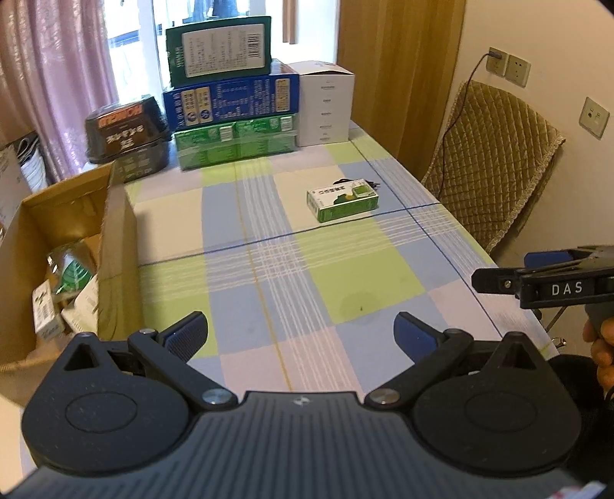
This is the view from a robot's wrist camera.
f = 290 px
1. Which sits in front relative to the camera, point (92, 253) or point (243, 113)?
point (92, 253)
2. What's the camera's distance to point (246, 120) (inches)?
21.7
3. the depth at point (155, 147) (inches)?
21.0
